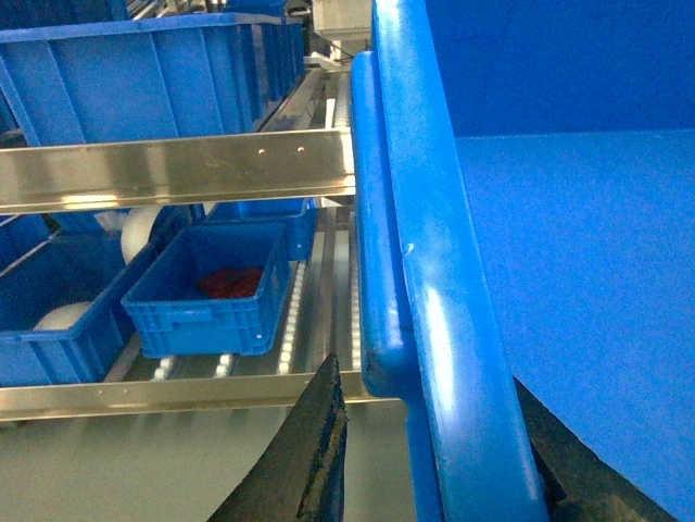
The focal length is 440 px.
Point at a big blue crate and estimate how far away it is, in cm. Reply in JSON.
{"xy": [177, 320], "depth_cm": 98.8}
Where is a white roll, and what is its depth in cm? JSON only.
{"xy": [141, 218], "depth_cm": 126.0}
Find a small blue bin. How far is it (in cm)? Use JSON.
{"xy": [23, 233], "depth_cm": 128.9}
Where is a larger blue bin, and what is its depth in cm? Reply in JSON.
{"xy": [539, 133], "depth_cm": 31.6}
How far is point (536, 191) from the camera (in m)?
0.292
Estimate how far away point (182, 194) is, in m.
0.654
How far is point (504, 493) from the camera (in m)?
0.064
